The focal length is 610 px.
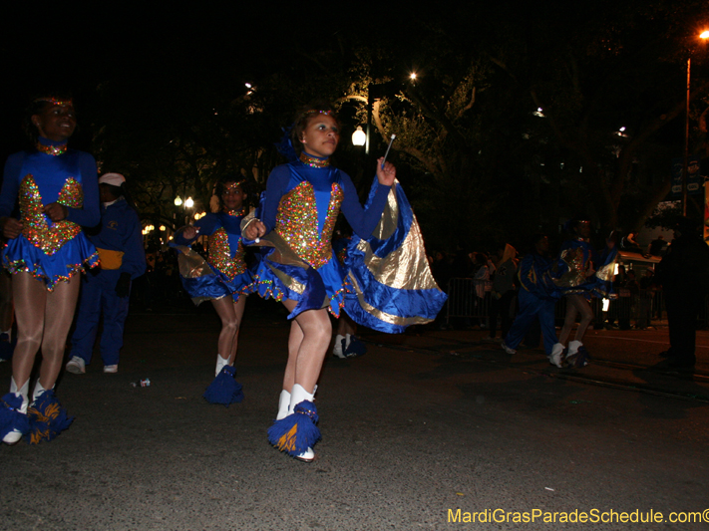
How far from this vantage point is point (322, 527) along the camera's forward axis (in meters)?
2.53

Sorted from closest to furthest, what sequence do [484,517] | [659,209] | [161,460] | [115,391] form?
[484,517] < [161,460] < [115,391] < [659,209]

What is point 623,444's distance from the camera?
4052 millimetres

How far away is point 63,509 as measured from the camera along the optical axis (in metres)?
2.60

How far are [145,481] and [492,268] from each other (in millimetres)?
10852

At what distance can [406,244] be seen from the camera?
4.07 m

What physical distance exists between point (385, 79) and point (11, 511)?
20284 millimetres

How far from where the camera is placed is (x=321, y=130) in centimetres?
373

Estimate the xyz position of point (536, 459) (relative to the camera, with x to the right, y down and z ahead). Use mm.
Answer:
(1089, 1159, 3601)

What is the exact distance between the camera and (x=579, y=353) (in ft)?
24.0

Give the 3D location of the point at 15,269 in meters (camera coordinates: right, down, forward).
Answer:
(-1.96, 0.02, 3.56)

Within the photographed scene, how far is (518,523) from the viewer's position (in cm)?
267

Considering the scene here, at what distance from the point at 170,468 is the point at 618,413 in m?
3.65

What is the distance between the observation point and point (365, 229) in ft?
12.6

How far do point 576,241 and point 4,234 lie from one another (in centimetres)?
632

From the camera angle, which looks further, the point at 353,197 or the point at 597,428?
the point at 597,428

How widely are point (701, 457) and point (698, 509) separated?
3.39ft

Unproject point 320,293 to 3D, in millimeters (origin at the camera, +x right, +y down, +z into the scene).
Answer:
(-195, 161, 3520)

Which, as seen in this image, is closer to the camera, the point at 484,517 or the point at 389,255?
the point at 484,517

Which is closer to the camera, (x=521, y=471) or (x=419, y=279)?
(x=521, y=471)

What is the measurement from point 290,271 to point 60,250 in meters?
1.41

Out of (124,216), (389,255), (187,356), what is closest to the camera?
(389,255)

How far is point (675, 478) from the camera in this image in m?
3.37
